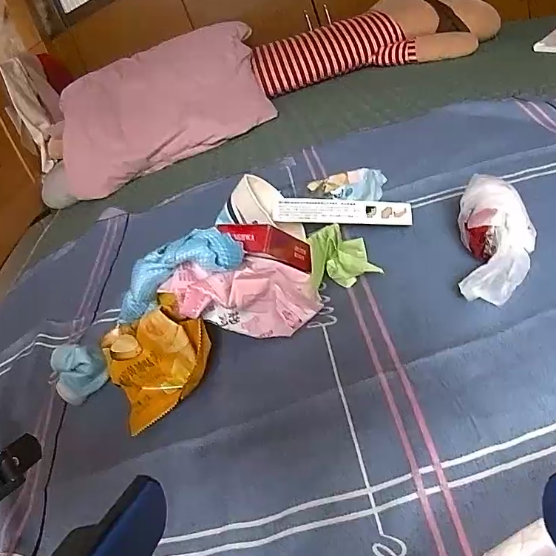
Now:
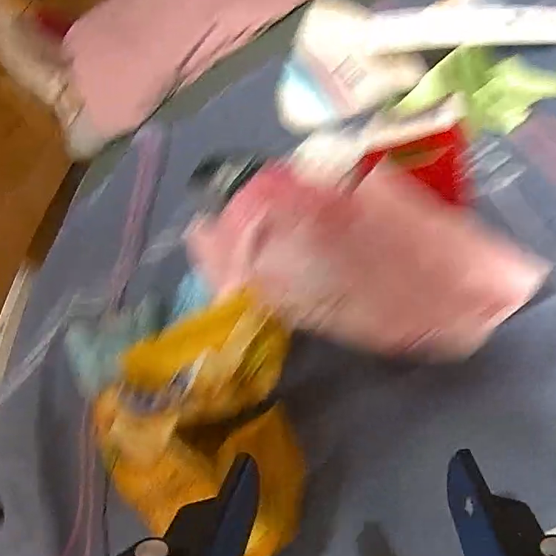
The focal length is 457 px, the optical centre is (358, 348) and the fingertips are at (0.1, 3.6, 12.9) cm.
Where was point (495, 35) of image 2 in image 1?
[358, 218]
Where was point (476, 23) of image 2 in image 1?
[345, 209]
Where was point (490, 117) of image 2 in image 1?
[329, 281]
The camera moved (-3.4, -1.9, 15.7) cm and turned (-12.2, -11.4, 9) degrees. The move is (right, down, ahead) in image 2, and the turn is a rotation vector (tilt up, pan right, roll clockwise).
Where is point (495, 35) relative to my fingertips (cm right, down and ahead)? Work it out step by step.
In image 1: (358, 218)
Lens distortion: too large to triangulate
Estimated depth ≈ 22.2 cm
Right of the camera ≈ 8.4 cm
Down from the camera ≈ -19.2 cm
From the fingertips = (right, down, depth) - fingertips = (8.4, -19.2, 22.2) - (0.1, 3.6, 12.9) = (8.3, -22.8, 9.3) cm
Between the fingers? no
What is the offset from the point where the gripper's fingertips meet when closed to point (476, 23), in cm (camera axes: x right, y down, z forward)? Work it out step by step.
In image 1: (345, 209)
Lens distortion: too large to triangulate
Estimated depth ≈ 22.0 cm
Right of the camera ≈ 7.2 cm
Down from the camera ≈ -19.9 cm
From the fingertips = (right, down, depth) - fingertips = (7.2, -19.9, 22.0) - (0.1, 3.6, 12.9) = (7.1, -23.5, 9.1) cm
Between the fingers? no
